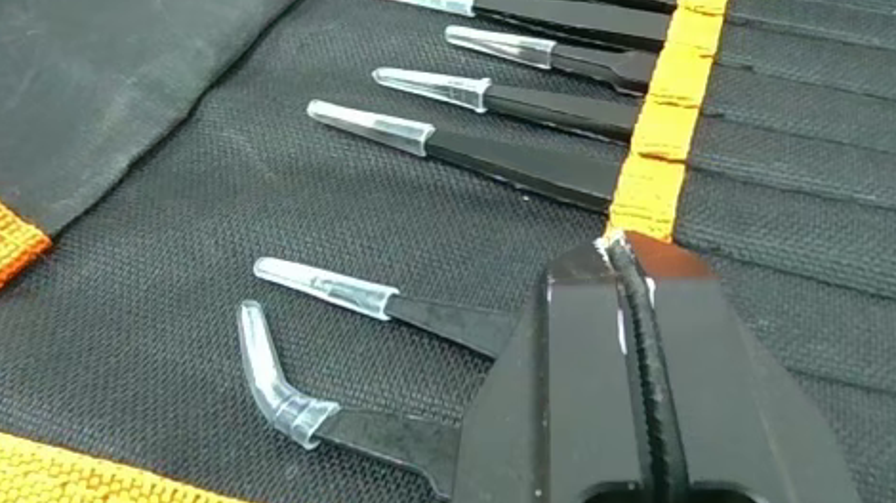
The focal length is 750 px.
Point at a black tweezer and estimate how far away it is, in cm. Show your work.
Location: (570, 178)
Endpoints: (308, 112), (613, 189)
Size in the image = sqrt((613 - 308)**2 + (189 - 112)**2) = 315 px
True size ~ 5.6 cm
Distance from the camera = focal length * true size / size in the image = 750 * 5.6 / 315 = 13.3 cm
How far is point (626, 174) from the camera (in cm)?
12.2
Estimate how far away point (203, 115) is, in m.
0.138
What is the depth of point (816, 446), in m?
0.063
